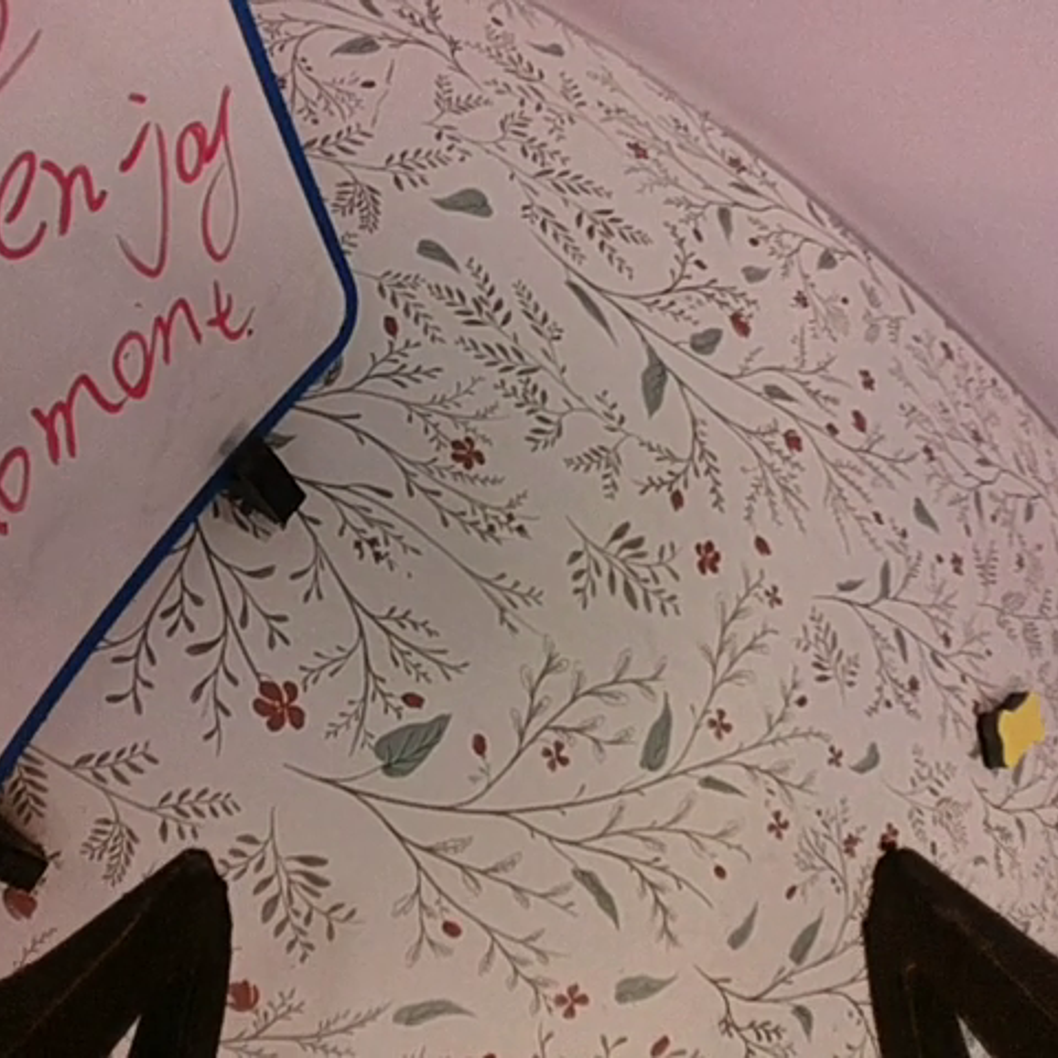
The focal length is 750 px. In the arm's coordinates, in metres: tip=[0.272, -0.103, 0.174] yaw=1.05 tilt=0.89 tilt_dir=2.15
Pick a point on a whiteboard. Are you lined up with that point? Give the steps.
Whiteboard: at (98, 276)
Going straight down, the gripper lands at: (304, 809)
Offset right in the picture ≈ -0.088 m
Offset up in the picture ≈ 0.136 m
Picture right, in the arm's axes = (cos(yaw), sin(yaw)) = (cos(1.05), sin(1.05)) = (0.498, 0.867)
Picture up, in the arm's axes = (-sin(yaw), cos(yaw)) = (-0.867, 0.498)
Move = offset right × picture right + offset up × picture up = -0.088 × (0.498, 0.867) + 0.136 × (-0.867, 0.498) = (-0.162, -0.009) m
Target = tip + move = (0.272, -0.103) + (-0.162, -0.009) = (0.110, -0.112) m
Distance to move = √((-0.162)² + (-0.009)²) = 0.162 m
Lined up (within 0.02 m)? 0.162 ≥ 0.02, so no
